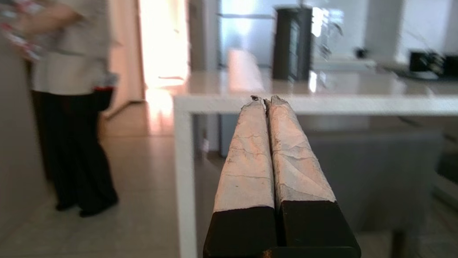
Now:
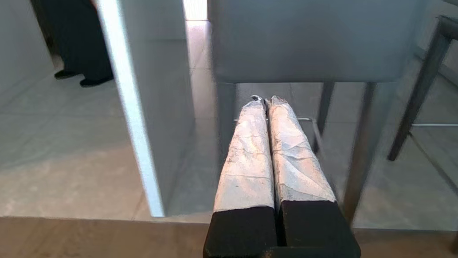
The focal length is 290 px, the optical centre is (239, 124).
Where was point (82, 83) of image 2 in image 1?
[81, 214]
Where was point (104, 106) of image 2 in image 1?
[109, 238]
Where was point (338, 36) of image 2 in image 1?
[379, 200]
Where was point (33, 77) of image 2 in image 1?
[28, 209]
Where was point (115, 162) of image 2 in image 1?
out of view
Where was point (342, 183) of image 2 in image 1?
out of view
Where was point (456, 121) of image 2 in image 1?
[442, 227]
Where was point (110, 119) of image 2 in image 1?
[118, 254]
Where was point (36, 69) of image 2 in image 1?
[32, 201]
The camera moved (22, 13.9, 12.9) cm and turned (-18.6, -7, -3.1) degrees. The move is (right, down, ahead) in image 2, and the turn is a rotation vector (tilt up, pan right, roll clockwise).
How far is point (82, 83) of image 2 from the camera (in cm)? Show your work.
In image 1: (81, 214)
Lens distortion: small
Without the rotation = (81, 214) rotated by (18.6, 7, 3.1) degrees = (128, 108)
Disparity in x = 128 - 82 = 46 px
Pixels from centre = 128 - 239 = -111 px
Depth = (focal length · move right - pixels from centre · move ahead) / disparity = (290 · 22 - (-111) · 12.9) / 46 = (6380 - (-1431.9)) / 46 = 7811.9 / 46 = 169.8 cm
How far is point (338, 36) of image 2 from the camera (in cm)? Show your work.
In image 1: (379, 200)
Lens distortion: small
Without the rotation = (379, 200) rotated by (18.6, 7, 3.1) degrees = (418, 115)
Disparity in x = 418 - 338 = 80 px
Pixels from centre = 418 - 239 = 179 px
Depth = (focal length · move right - pixels from centre · move ahead) / disparity = (290 · 22 - 179 · 12.9) / 80 = (6380 - 2309.1) / 80 = 4070.9 / 80 = 50.9 cm
